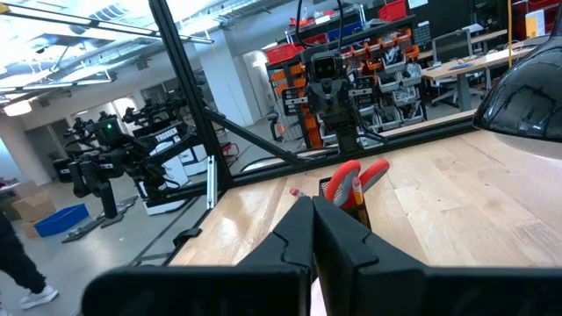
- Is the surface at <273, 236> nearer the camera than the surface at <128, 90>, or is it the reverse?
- The surface at <273, 236>.
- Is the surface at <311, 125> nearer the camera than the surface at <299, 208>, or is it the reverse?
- The surface at <299, 208>.
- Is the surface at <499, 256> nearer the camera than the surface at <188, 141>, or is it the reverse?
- The surface at <499, 256>.
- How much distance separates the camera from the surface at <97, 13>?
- Approx. 408 cm.
